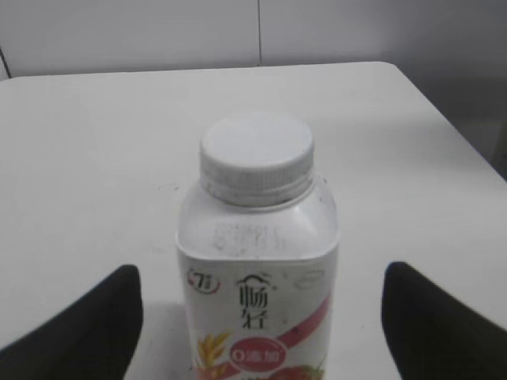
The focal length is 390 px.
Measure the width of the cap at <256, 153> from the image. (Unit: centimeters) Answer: About 3.7 centimeters.
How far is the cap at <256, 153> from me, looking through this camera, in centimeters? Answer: About 12.3 centimeters.
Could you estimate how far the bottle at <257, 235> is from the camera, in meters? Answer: About 0.125 meters.
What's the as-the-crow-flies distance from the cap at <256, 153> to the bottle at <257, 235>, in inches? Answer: About 1.0 inches.
